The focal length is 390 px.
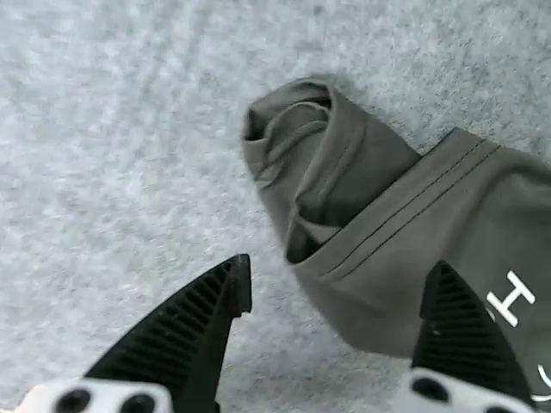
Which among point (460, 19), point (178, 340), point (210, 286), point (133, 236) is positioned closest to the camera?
point (178, 340)

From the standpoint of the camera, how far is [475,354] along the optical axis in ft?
0.282

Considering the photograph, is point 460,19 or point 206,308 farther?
point 460,19

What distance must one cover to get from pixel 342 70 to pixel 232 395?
8.23 inches

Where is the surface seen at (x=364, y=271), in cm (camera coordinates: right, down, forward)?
(4.5, 3.2, 17.9)

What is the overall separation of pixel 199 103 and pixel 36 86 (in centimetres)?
7.0

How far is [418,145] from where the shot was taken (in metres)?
0.174

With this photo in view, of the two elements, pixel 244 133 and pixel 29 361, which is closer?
pixel 244 133

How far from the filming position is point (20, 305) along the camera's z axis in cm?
22.6

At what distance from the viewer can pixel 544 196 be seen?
16.7 centimetres

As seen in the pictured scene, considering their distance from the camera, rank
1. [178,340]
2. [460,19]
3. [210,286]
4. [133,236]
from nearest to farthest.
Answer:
[178,340] → [210,286] → [460,19] → [133,236]

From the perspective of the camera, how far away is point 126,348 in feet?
0.290

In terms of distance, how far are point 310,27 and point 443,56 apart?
0.057 m

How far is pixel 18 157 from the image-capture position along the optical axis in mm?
184

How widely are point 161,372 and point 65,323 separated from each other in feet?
0.585

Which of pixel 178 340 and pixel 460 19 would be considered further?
pixel 460 19

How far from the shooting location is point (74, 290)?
0.219 m

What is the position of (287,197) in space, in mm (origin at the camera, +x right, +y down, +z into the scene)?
(10, -2, 183)

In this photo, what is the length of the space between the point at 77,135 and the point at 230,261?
0.104 m

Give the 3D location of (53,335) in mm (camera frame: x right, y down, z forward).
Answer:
(-127, 80, 236)

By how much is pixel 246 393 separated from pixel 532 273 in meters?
0.178

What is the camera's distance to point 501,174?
0.165 m

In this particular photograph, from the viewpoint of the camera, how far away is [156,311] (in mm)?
99
